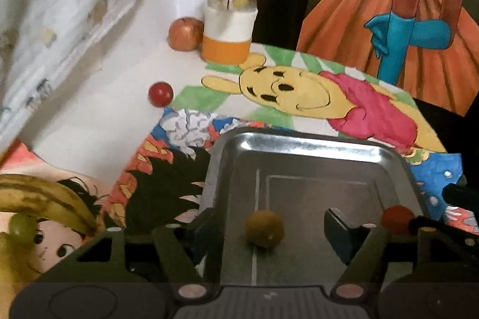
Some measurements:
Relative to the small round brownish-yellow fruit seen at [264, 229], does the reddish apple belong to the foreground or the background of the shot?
the background
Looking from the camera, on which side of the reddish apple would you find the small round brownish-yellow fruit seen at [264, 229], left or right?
right
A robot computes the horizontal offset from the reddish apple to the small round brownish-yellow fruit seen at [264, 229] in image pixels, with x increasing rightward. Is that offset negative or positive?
positive
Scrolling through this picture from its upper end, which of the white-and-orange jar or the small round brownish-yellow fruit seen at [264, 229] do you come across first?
the white-and-orange jar
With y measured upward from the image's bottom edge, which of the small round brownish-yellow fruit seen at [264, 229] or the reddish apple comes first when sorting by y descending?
the reddish apple
